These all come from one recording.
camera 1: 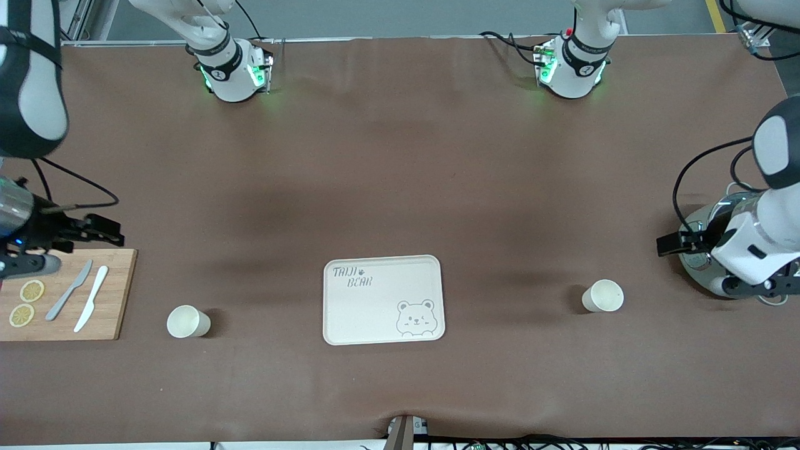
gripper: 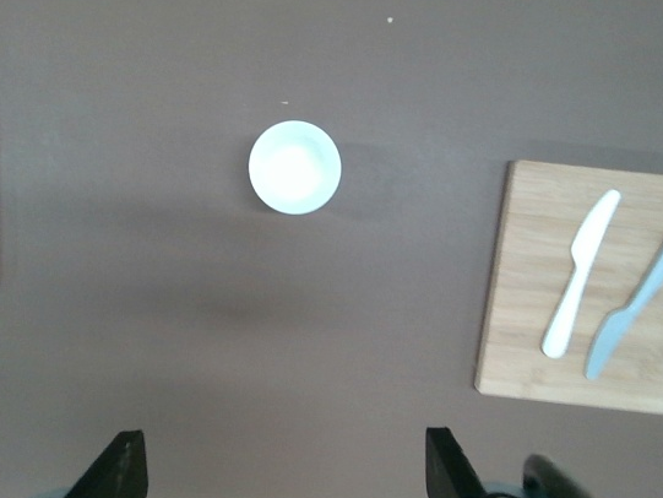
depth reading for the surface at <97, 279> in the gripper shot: 48.3 centimetres
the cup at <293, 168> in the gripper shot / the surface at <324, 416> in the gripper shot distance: 26.0 centimetres
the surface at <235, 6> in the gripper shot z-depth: 45.8 centimetres
